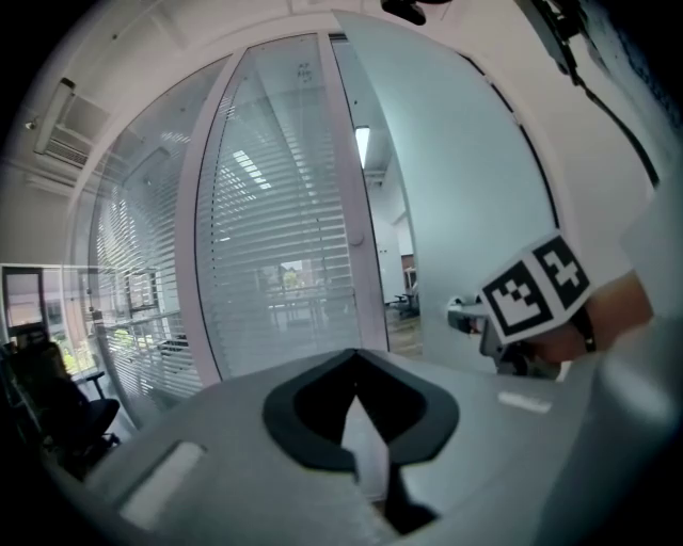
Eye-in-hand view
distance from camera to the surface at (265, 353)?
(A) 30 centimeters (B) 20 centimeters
A
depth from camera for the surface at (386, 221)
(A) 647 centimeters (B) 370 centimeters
B
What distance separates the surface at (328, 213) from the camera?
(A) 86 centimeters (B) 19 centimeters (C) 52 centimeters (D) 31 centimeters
D
